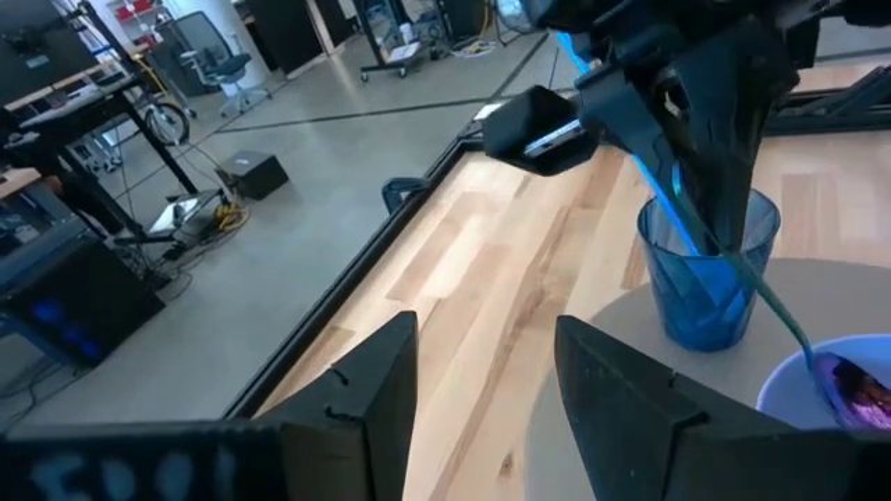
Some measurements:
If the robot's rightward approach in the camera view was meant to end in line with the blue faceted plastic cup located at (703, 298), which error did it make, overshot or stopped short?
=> Stopped short.
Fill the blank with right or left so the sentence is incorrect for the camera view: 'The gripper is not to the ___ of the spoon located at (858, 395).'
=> Left.
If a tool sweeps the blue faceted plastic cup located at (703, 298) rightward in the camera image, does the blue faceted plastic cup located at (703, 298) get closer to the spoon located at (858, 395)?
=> Yes.
